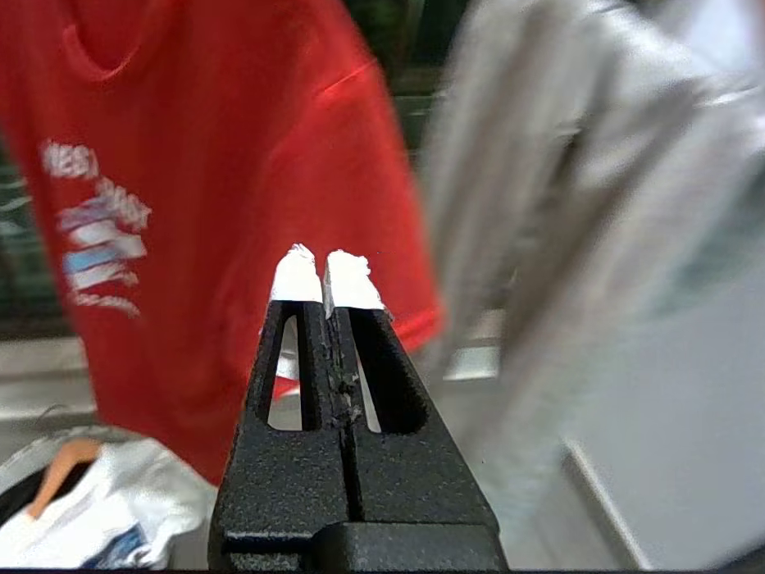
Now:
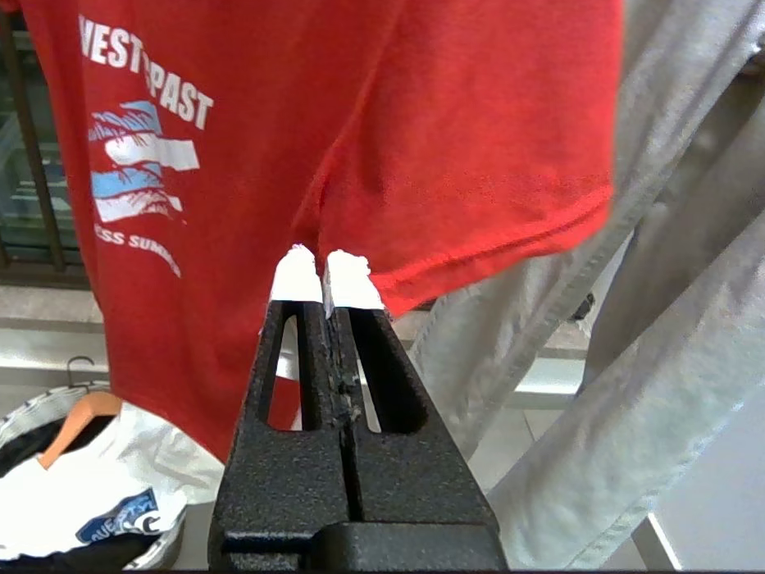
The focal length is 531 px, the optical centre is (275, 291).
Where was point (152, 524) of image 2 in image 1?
[143, 557]
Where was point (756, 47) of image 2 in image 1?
[574, 127]
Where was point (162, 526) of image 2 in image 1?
[153, 557]
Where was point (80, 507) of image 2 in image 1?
[73, 551]
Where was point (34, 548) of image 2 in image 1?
out of view
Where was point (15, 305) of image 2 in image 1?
out of view
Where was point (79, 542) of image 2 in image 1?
out of view
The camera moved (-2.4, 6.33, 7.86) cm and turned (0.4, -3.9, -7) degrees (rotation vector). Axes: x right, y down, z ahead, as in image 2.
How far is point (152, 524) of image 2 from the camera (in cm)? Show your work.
In image 1: (143, 557)
Lens distortion: small
Without the rotation = (143, 557) rotated by (-0.4, 3.9, 7) degrees = (149, 542)
Disparity in y = 542 - 524 = 18 px
Pixels from centre = 542 - 291 = 251 px
Depth = (focal length * move down - pixels from centre * move ahead) / disparity = (531 * 6.33 - 251 * 7.86) / 18 = (3361.23 - 1972.86) / 18 = 1388.37 / 18 = 77.1 cm
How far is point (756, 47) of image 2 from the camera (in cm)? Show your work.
In image 1: (574, 127)
Lens distortion: small
Without the rotation = (574, 127) rotated by (-0.4, 3.9, 7) degrees = (642, 165)
Disparity in y = 165 - 47 = 118 px
Pixels from centre = 165 - 291 = -126 px
Depth = (focal length * move down - pixels from centre * move ahead) / disparity = (531 * 6.33 - (-126) * 7.86) / 118 = (3361.23 - (-990.36)) / 118 = 4351.59 / 118 = 36.9 cm
